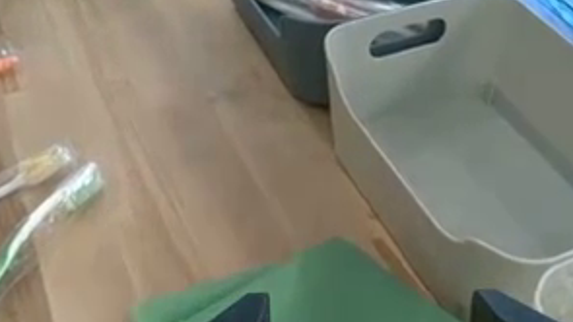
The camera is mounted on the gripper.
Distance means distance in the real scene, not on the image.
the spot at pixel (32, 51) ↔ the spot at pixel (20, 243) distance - 7.9 inches
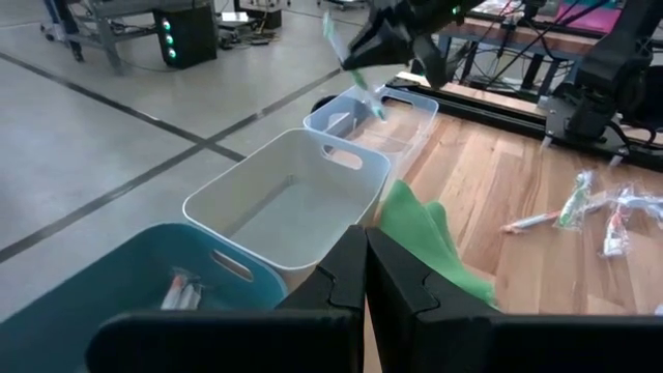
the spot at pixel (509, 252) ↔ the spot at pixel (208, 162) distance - 74.2 inches
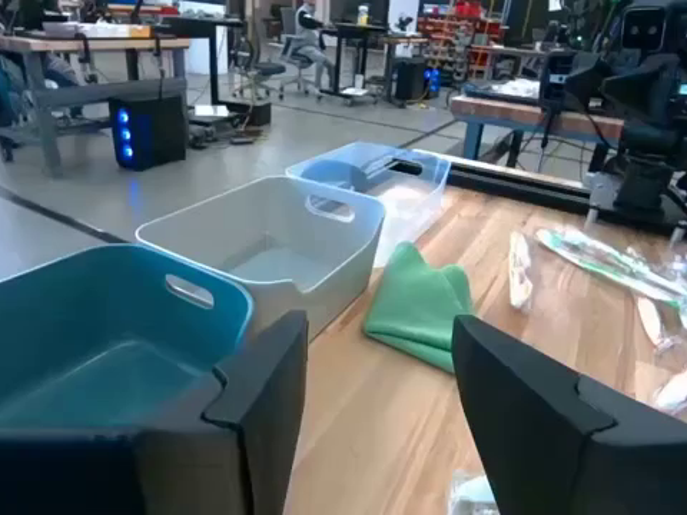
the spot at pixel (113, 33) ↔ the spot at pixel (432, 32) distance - 140.9 inches
